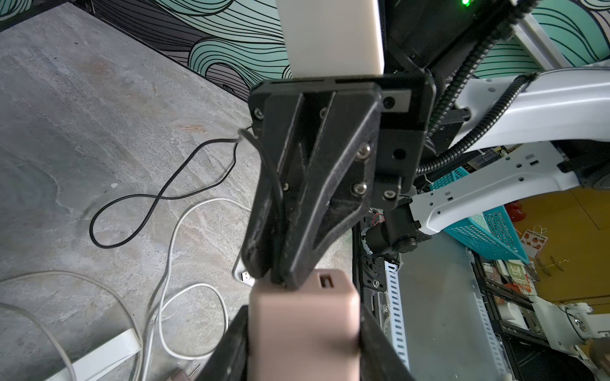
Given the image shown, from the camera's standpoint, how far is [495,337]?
23.30 inches

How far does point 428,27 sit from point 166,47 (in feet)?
2.02

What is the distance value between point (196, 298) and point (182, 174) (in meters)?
0.20

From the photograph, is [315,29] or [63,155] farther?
[63,155]

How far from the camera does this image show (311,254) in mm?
84

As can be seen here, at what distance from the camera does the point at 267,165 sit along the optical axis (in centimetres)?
8.8

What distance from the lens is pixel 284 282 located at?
81 millimetres

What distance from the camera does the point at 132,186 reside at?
33.3 centimetres

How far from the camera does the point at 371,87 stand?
9.7 centimetres

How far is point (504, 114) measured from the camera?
19.5cm

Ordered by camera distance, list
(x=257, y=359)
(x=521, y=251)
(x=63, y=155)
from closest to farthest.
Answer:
(x=257, y=359)
(x=63, y=155)
(x=521, y=251)

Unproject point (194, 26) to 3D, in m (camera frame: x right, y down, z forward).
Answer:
(-0.243, -0.360, 0.489)

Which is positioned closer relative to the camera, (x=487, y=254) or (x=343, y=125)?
(x=343, y=125)

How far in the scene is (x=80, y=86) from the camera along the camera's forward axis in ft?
1.20

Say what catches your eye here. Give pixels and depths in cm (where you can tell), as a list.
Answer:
- black cable (163,194)
- pink charger (304,330): 7.9 cm

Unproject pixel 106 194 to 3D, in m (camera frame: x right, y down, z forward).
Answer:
(-0.283, 0.001, 0.312)

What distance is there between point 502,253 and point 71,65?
117.3 centimetres

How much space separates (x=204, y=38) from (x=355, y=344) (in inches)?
25.02
